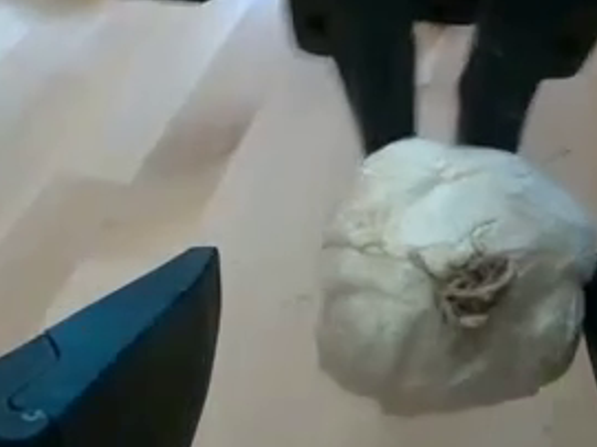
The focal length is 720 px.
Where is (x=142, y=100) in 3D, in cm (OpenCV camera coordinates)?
(-9.6, -7.7, 44.4)

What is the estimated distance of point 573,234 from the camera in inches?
3.63

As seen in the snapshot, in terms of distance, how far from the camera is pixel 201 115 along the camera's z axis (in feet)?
1.413

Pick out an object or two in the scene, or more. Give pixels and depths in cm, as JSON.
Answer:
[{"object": "bulb", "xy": [457, 302], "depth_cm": 8.8}]

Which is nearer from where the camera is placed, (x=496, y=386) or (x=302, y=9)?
(x=496, y=386)

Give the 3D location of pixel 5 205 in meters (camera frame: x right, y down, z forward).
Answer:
(-0.159, -0.010, 0.397)

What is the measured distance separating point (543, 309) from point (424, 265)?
0.017 metres

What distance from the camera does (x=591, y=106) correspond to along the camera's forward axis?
1.342 feet

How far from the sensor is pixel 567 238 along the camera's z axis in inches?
3.59

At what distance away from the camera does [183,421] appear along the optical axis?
0.317 ft

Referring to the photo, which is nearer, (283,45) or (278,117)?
(278,117)

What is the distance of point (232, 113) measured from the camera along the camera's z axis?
43.0 centimetres

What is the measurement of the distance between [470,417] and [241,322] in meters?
0.110

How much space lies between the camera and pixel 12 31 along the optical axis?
0.501m

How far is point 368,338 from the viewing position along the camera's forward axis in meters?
0.091

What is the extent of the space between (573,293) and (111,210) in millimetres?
325

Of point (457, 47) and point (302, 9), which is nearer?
point (302, 9)

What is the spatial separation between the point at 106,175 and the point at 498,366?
0.343m
